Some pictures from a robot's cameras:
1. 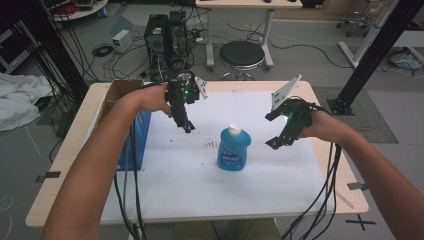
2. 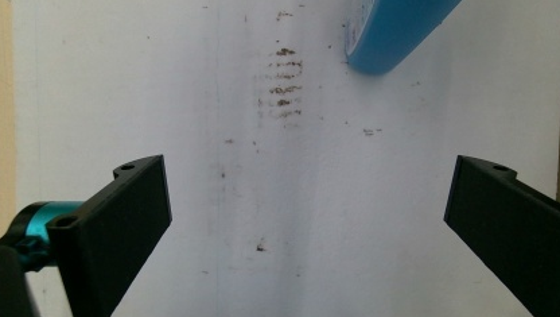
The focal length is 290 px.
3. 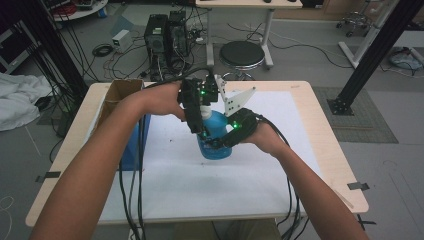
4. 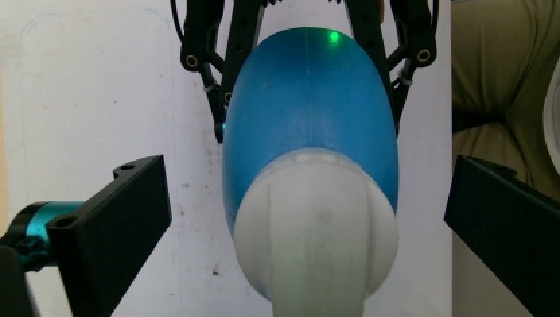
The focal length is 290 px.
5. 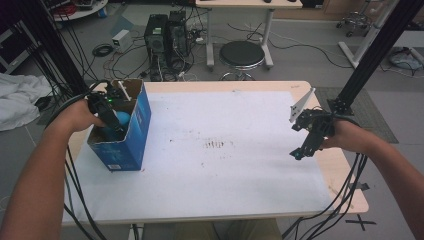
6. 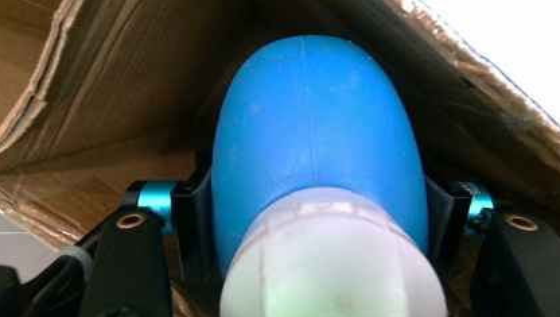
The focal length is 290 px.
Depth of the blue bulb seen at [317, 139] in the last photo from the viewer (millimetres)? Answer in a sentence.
That's 67mm.

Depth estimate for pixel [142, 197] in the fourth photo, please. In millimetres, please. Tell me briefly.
Roughly 84mm.

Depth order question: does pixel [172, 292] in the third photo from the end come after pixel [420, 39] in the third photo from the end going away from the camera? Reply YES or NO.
YES

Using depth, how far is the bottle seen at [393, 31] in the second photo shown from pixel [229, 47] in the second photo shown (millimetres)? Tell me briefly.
~151mm

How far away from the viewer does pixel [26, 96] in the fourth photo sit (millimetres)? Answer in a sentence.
Pixel [26, 96] in the fourth photo sits about 334mm away.

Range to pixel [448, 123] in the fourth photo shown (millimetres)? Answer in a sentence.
The camera is 307mm from pixel [448, 123] in the fourth photo shown.

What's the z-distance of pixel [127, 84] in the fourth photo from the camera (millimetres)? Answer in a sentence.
It's roughly 326mm from the lens.

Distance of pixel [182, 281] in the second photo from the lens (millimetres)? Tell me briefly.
277mm from the camera.

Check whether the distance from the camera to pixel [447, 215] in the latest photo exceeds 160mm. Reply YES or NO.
NO

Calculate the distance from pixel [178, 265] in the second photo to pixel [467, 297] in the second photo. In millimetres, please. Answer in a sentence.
My estimate is 266mm.

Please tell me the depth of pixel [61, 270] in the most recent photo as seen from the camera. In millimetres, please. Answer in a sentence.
That's 62mm.

